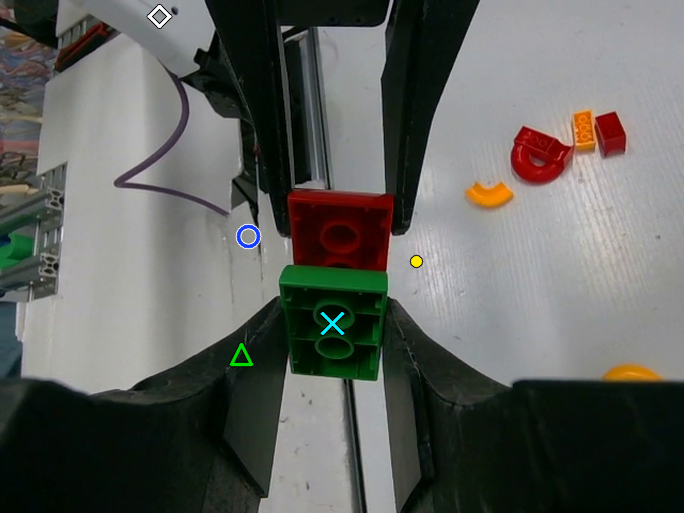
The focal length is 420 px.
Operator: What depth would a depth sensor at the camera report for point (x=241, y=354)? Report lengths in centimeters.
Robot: 9.1 centimeters
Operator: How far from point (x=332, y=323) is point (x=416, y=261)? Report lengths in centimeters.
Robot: 29.2 centimeters
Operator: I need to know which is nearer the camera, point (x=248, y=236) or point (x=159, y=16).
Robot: point (x=159, y=16)
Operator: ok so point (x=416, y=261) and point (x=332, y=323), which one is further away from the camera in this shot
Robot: point (x=416, y=261)
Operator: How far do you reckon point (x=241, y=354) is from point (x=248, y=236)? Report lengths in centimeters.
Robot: 44.2 centimeters
